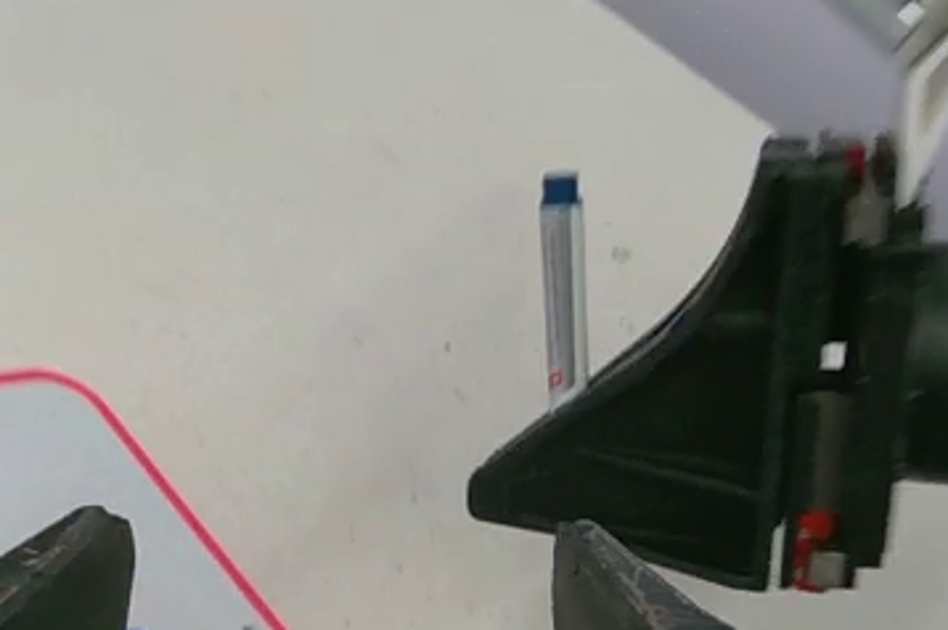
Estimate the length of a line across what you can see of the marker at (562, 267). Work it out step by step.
Physical size ≈ 5.9 cm
Edges: (558, 173), (569, 397)
Size in the image = √((569 - 558)² + (397 - 173)²) = 224 px
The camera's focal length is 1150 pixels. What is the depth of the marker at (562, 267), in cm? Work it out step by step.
Depth = focal length · physical size / size in the image = 1150 · 5.9 / 224 = 30.3 cm
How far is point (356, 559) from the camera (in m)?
0.504
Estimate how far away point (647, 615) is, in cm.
10.9
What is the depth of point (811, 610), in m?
0.539
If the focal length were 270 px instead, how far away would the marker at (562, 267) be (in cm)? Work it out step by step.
Depth = focal length · physical size / size in the image = 270 · 5.9 / 224 = 7.1 cm
